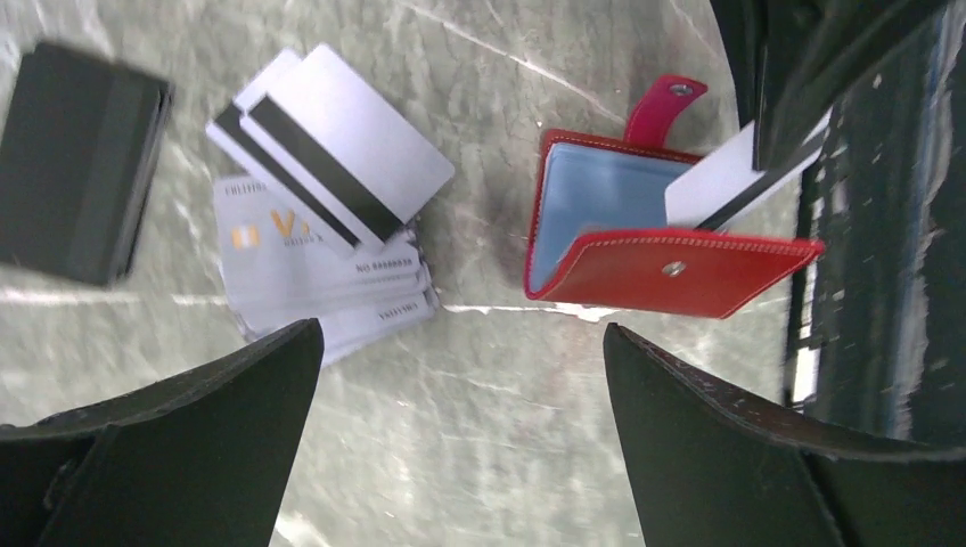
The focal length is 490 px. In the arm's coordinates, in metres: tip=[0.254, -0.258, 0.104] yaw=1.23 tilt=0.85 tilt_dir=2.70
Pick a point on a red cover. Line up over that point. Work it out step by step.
Red cover: pixel (686, 272)
Going straight down, the gripper lands at: (447, 303)
Gap right in the image ≈ 0.094 m
Gap up in the image ≈ 0.017 m
Image right, in the arm's axes = (cos(yaw), sin(yaw)) = (cos(1.23), sin(1.23)) = (0.334, 0.942)
Image up, in the arm's axes = (-sin(yaw), cos(yaw)) = (-0.942, 0.334)
Move = gap right * image right + gap up * image up = 0.094 * (0.334, 0.942) + 0.017 * (-0.942, 0.334) = (0.015, 0.094) m
Goal = tip + move = (0.254, -0.258) + (0.015, 0.094) = (0.269, -0.164) m
Length of the move = sqrt(0.015^2 + 0.094^2) = 0.095 m
Lined up before the move (within 0.02 m)? 0.095 >= 0.02, so no
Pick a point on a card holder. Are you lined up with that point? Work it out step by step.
Card holder: pixel (608, 259)
Going straight down, the gripper lands at: (447, 303)
Gap right in the image ≈ 0.058 m
Gap up in the image ≈ 0.023 m
Image right, in the arm's axes = (cos(yaw), sin(yaw)) = (cos(1.23), sin(1.23)) = (0.334, 0.942)
Image up, in the arm's axes = (-sin(yaw), cos(yaw)) = (-0.942, 0.334)
Move = gap right * image right + gap up * image up = 0.058 * (0.334, 0.942) + 0.023 * (-0.942, 0.334) = (-0.002, 0.062) m
Goal = tip + move = (0.254, -0.258) + (-0.002, 0.062) = (0.252, -0.196) m
Length of the move = sqrt((-0.002)^2 + 0.062^2) = 0.062 m
Lined up (within 0.02 m)? 0.062 >= 0.02, so no
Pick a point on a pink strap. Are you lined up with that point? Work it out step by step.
Pink strap: pixel (676, 91)
Going straight down, the gripper lands at: (447, 303)
Gap right in the image ≈ 0.102 m
Gap up in the image ≈ 0.100 m
Image right, in the arm's axes = (cos(yaw), sin(yaw)) = (cos(1.23), sin(1.23)) = (0.334, 0.942)
Image up, in the arm's axes = (-sin(yaw), cos(yaw)) = (-0.942, 0.334)
Move = gap right * image right + gap up * image up = 0.102 * (0.334, 0.942) + 0.100 * (-0.942, 0.334) = (-0.060, 0.129) m
Goal = tip + move = (0.254, -0.258) + (-0.060, 0.129) = (0.194, -0.129) m
Length of the move = sqrt((-0.060)^2 + 0.129^2) = 0.142 m
Lined up (within 0.02 m)? 0.142 >= 0.02, so no
